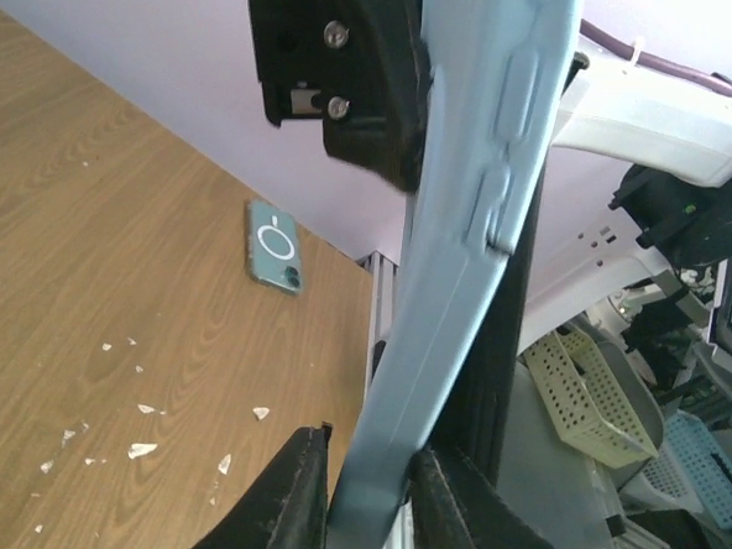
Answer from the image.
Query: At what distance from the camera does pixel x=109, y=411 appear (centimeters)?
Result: approx. 36.6 centimeters
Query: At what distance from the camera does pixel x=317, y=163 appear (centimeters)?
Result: approx. 73.1 centimeters
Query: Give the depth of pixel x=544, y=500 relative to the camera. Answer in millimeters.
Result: approx. 697 millimeters
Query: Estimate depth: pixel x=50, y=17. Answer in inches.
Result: approx. 24.2 inches
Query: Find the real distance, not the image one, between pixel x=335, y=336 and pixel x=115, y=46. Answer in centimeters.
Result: approx. 47.9 centimeters
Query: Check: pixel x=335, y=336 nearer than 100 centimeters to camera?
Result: yes
